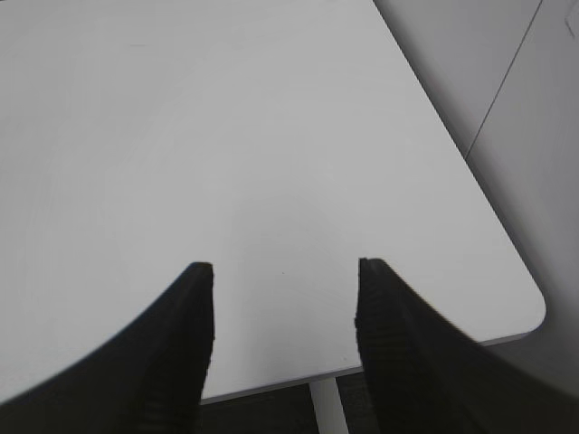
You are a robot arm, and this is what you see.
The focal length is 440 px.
Operator: What distance is the spot at pixel (x=498, y=164) from the camera at? [millimetres] Answer in a sentence.
Robot: I'd say 435mm.
Operator: Give the pixel coordinates of the white table leg.
Robot: (x=327, y=408)
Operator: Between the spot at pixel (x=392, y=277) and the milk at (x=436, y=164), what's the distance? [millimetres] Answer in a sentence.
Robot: I can't see the milk here.
